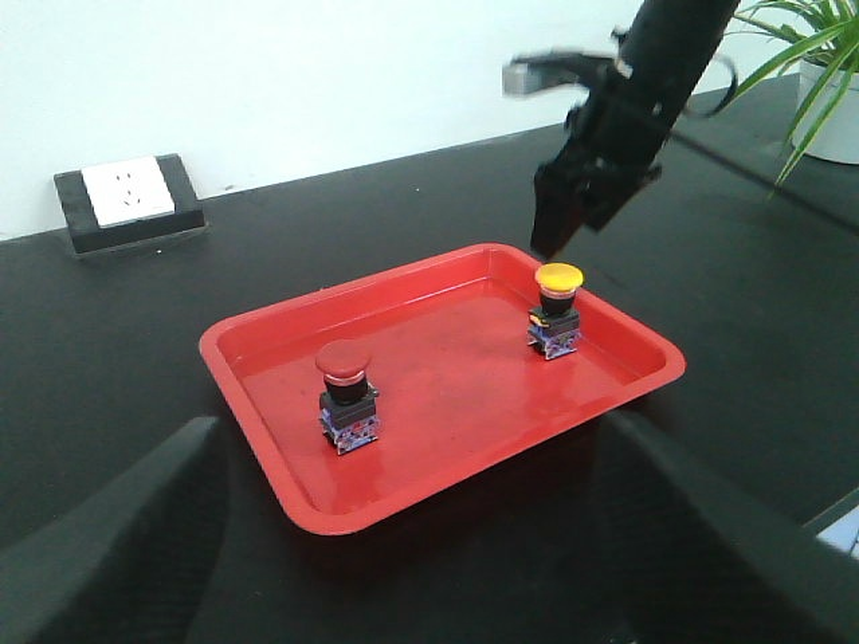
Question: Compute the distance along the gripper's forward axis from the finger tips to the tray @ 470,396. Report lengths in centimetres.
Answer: 36.2

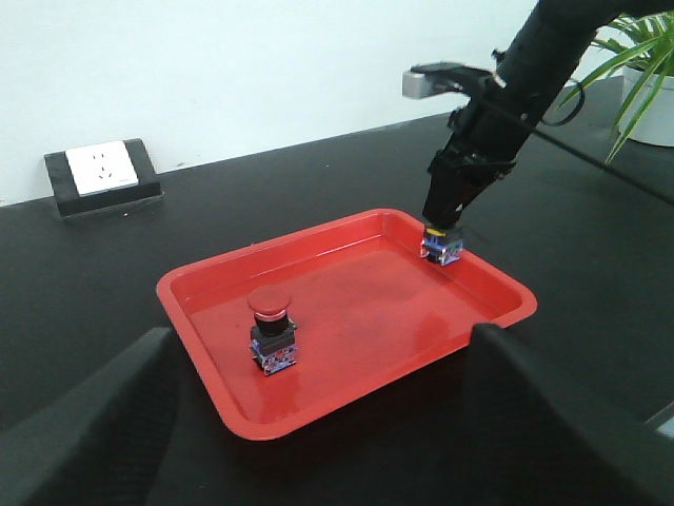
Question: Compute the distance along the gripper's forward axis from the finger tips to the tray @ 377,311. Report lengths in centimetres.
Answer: 38.2

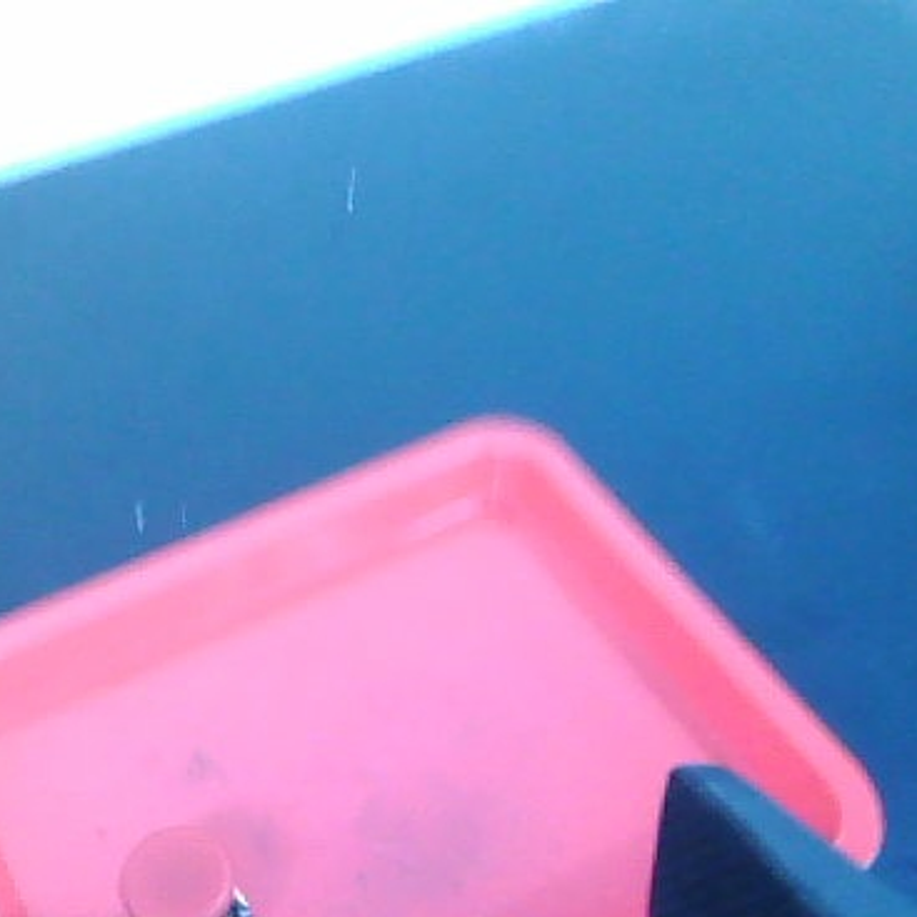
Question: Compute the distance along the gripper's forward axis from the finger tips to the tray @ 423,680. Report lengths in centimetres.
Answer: 38.3

